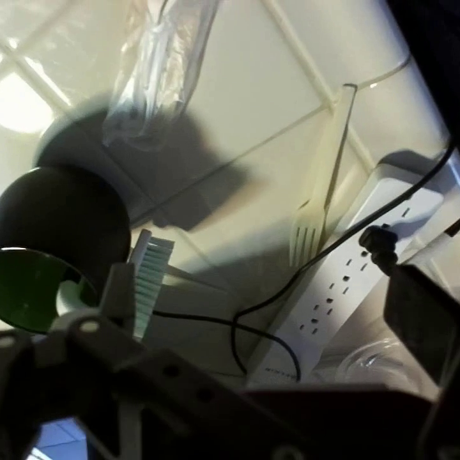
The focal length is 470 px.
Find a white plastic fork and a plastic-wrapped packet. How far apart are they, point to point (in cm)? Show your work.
White plastic fork: pixel (311, 213), depth: about 37.1 cm
Plastic-wrapped packet: pixel (169, 23), depth: about 28.7 cm
Gap across the image: about 15.9 cm
Depth gap = 37.1 - 28.7 = 8.4 cm
Total distance = sqrt(gap across the image^2 + depth gap^2) = sqrt(15.9^2 + 8.4^2) = 18.0 cm
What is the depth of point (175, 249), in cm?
41.5
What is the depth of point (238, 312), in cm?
45.8
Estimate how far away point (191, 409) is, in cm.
8.2
